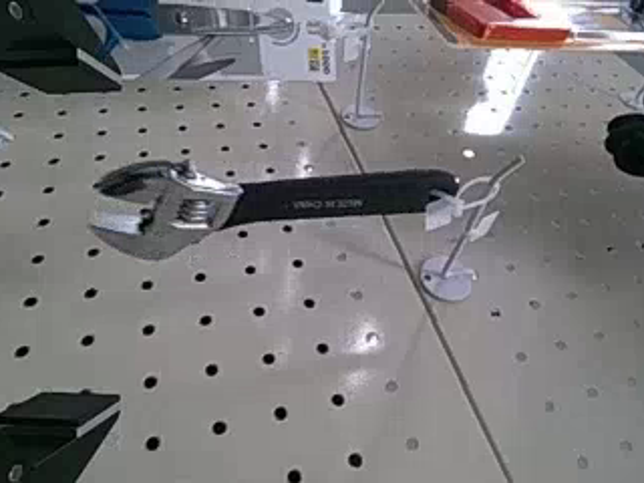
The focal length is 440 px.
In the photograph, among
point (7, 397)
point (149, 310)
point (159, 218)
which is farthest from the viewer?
point (149, 310)

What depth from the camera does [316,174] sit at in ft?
1.064

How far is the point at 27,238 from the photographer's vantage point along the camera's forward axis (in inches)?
10.05

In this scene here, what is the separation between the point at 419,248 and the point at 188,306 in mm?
150

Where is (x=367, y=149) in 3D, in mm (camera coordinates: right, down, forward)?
(37, -74, 351)

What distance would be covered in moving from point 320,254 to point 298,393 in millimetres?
91

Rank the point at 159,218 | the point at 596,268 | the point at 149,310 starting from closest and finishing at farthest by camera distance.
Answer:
1. the point at 159,218
2. the point at 149,310
3. the point at 596,268

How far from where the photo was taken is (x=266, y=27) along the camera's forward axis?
288 millimetres

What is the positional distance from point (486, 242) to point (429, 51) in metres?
0.284

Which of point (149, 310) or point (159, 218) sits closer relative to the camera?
point (159, 218)

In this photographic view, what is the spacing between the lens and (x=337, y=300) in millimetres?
254

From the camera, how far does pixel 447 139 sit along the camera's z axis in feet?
1.232

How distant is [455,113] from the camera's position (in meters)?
0.405

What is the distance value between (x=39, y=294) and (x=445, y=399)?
22.1 centimetres

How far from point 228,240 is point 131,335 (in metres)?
0.079

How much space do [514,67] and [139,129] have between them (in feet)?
1.319

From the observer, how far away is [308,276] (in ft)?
0.860

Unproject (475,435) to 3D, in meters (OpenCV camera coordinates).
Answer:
(0.076, 0.096, 0.212)

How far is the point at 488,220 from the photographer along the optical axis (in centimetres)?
23.6

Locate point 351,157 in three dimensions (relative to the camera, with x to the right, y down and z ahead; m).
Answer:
(0.023, -0.066, 0.342)

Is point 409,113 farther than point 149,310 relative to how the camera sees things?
Yes

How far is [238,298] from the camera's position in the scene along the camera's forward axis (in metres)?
0.246
